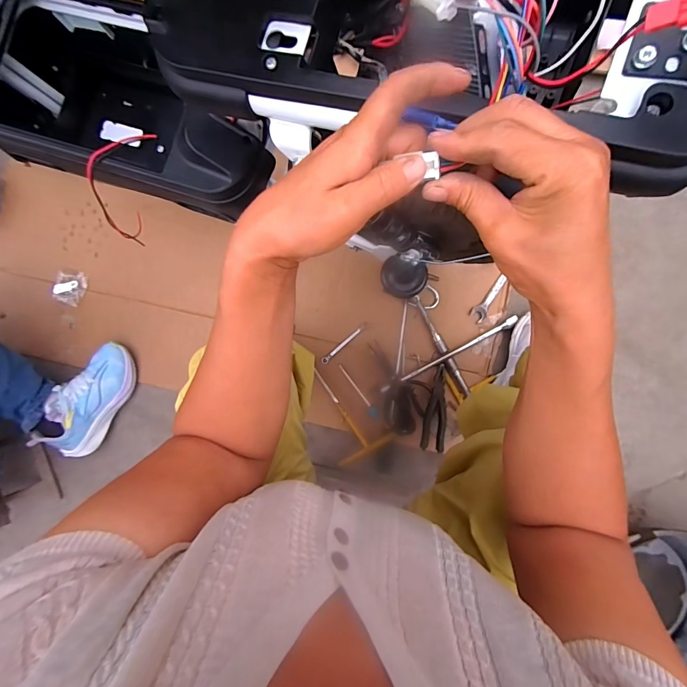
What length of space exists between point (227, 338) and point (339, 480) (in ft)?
2.285

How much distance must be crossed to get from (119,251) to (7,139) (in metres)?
0.329

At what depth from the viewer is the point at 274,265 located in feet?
0.808

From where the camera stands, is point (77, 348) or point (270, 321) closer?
point (270, 321)

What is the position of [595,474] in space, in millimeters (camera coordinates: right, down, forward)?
(190, 98, 277)

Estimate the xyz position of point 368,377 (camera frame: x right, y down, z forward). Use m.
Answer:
(0.058, 0.081, 0.868)

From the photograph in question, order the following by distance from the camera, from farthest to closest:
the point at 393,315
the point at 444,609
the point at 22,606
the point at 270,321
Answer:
the point at 393,315 → the point at 270,321 → the point at 444,609 → the point at 22,606

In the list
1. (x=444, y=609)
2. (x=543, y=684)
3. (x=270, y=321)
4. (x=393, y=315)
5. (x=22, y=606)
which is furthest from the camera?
(x=393, y=315)

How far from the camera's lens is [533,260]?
209mm

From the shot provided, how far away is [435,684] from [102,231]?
1060mm

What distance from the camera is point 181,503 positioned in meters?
0.241

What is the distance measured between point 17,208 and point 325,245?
111.3 centimetres

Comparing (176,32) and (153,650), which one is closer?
(153,650)

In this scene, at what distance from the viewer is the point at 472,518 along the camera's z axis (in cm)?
40.6

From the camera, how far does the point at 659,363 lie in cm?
81.2

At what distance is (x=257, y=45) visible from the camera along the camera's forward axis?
0.956 feet

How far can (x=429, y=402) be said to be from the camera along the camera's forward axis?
0.806 m

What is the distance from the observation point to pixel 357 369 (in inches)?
34.21

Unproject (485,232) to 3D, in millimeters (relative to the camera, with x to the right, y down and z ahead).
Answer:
(84, -66, 218)

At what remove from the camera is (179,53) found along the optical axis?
309mm

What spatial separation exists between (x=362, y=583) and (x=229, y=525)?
93mm

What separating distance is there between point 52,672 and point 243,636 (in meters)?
0.075
